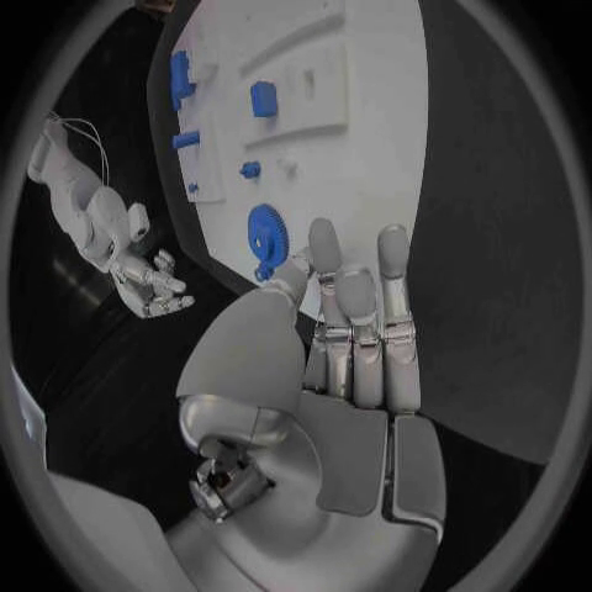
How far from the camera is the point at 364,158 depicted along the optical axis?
9.7 centimetres

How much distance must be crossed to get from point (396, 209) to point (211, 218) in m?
0.287

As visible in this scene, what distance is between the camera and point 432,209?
3.42 inches

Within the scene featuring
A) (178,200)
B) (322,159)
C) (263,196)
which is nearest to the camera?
(322,159)

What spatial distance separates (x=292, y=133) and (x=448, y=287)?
6.23 inches

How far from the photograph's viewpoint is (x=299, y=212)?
15.4 cm

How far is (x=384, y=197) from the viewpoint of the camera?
0.338 ft

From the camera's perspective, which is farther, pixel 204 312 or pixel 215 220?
pixel 204 312

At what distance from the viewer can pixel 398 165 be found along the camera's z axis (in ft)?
0.281

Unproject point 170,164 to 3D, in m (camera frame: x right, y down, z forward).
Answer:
(-0.321, -0.266, 0.299)

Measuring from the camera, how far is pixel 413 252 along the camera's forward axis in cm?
10.9

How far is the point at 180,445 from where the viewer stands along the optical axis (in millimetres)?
393

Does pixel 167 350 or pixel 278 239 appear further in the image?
pixel 167 350

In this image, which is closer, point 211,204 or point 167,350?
point 211,204

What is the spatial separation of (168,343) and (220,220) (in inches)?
30.33

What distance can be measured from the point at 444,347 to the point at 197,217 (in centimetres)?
44.9

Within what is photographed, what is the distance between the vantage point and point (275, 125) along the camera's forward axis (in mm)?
115

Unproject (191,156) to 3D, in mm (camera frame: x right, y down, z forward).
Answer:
(-169, -178, 199)

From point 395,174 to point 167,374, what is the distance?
88.5 centimetres

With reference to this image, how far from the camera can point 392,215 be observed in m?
0.105

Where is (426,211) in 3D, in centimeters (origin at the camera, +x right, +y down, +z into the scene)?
(8.6, -4.7, 9.0)

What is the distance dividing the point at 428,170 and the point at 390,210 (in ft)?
0.117

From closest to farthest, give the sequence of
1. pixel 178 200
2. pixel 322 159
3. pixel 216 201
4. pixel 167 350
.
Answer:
pixel 322 159, pixel 216 201, pixel 178 200, pixel 167 350
